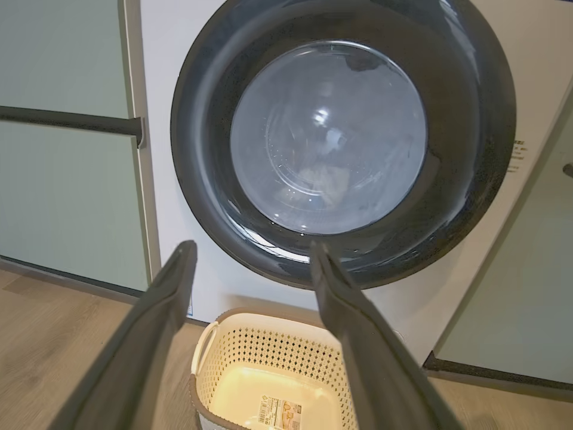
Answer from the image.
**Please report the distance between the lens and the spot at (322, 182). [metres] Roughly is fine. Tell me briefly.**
0.50 m from the camera.

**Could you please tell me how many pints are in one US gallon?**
Eight pints

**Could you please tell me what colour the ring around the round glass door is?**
Glossy black

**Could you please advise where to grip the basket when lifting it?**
By its rim or side handle

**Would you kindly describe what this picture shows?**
A gripper's two dark fingers reach towards a front-loading washing machine with a closed round door, with a cream perforated basket on the wooden floor below and pale green cabinet panels on either side.

